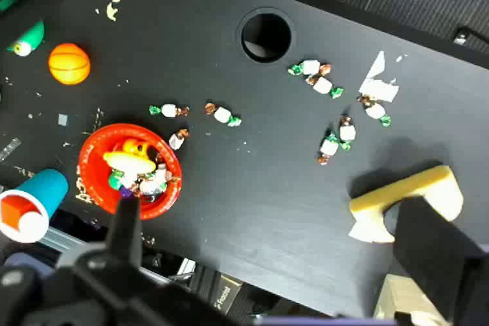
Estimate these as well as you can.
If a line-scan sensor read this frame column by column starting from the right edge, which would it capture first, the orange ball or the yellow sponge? The yellow sponge.
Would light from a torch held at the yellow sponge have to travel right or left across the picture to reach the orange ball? Left.
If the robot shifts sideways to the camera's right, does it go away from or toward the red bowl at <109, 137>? Away from.
